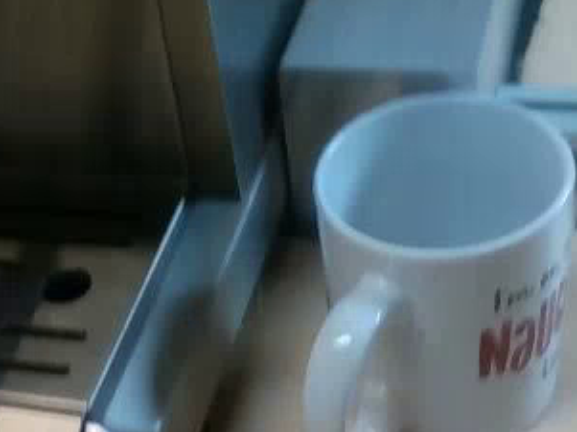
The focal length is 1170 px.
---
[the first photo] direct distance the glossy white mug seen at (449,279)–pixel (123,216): 14.2 centimeters
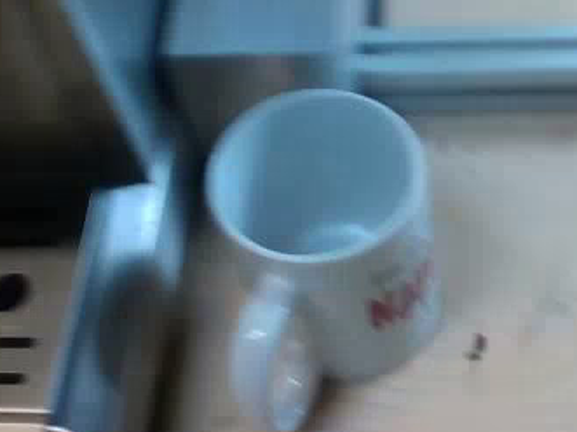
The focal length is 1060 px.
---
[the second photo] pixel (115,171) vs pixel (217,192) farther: pixel (115,171)
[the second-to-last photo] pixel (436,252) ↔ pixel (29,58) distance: 17.5 centimeters
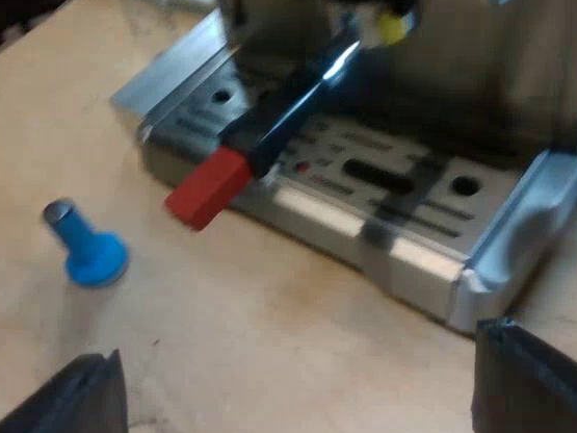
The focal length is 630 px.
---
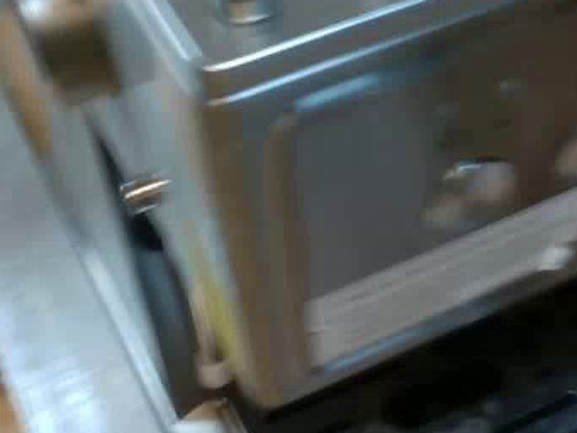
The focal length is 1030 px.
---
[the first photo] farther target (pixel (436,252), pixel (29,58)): pixel (29,58)
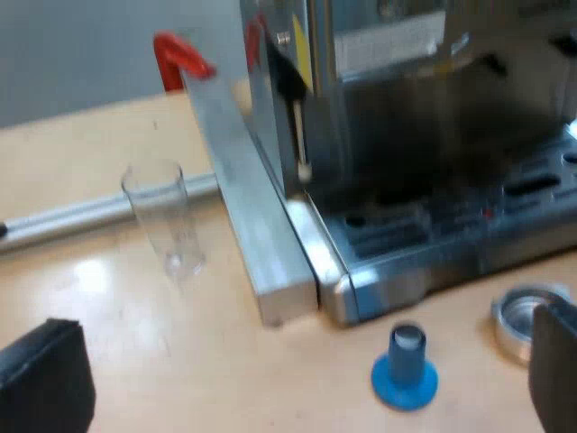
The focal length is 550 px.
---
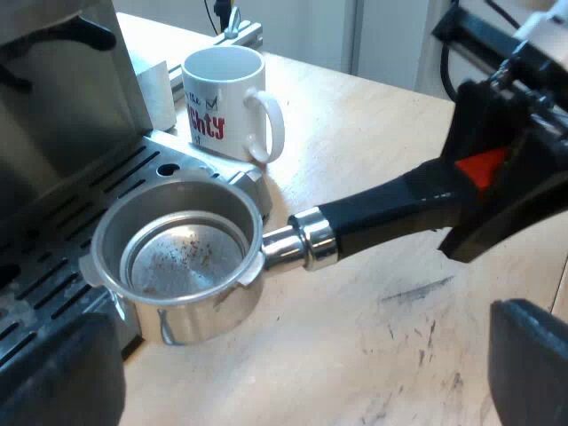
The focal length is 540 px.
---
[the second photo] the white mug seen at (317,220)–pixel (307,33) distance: 8.0 centimeters
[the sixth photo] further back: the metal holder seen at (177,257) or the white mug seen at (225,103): the white mug
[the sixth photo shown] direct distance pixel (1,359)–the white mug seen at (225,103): 29.5 centimeters
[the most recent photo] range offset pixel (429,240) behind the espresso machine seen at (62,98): 6.6 centimeters
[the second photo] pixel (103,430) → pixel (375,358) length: 11.4 centimeters
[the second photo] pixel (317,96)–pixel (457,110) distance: 12.7 centimeters
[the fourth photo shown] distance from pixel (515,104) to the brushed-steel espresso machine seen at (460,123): 1.1 centimeters
